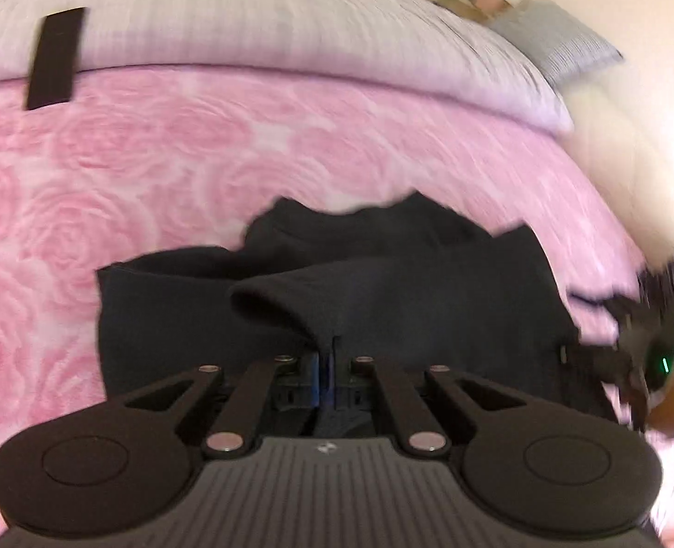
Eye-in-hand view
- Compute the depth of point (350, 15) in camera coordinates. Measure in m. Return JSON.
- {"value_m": 0.397}
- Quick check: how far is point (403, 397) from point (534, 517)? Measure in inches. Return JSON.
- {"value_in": 1.7}
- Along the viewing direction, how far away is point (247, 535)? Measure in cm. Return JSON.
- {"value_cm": 3.8}
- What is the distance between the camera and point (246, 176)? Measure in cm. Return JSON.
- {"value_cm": 30.2}
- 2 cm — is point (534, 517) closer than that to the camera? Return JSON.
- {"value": false}
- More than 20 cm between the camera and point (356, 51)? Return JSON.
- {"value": true}
